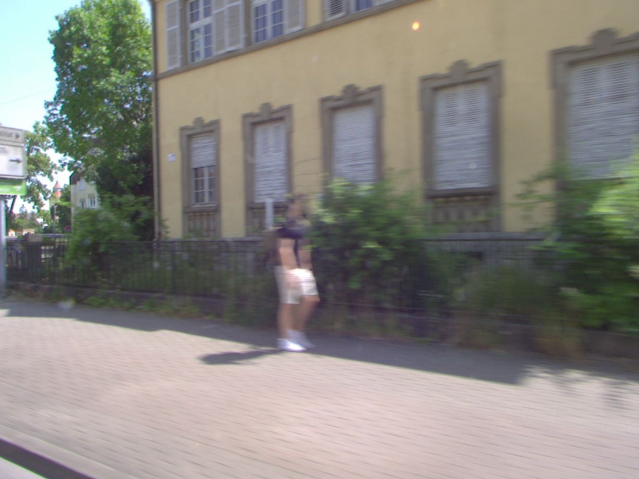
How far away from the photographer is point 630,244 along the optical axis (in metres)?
5.02

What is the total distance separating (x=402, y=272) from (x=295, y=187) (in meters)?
5.48

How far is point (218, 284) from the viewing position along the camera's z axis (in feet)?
27.0

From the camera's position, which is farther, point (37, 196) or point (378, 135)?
point (37, 196)

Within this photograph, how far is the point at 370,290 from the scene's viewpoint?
6.49 metres

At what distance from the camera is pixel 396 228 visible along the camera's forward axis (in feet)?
20.5

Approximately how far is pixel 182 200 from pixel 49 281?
429 centimetres

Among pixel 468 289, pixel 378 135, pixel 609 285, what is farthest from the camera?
pixel 378 135

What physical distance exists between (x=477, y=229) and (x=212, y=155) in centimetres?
749

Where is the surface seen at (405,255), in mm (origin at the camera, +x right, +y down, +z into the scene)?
(1163, 207, 6372)

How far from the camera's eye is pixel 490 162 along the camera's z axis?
9082mm

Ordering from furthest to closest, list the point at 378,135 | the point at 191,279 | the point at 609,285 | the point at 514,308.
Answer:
the point at 378,135 → the point at 191,279 → the point at 514,308 → the point at 609,285

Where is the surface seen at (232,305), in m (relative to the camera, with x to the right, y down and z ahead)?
(-1.39, 1.01, 7.35)

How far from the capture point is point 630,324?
494cm

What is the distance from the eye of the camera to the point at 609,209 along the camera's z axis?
17.8 ft

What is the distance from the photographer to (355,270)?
656 cm

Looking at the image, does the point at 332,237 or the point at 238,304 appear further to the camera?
the point at 238,304

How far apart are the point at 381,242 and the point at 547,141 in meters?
4.27

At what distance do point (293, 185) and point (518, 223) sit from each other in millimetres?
5131

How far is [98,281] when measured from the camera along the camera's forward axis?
956cm

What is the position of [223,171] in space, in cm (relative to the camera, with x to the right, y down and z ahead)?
(-261, -177, 1256)

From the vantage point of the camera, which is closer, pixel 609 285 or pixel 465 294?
pixel 609 285

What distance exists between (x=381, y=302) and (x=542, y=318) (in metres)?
1.93
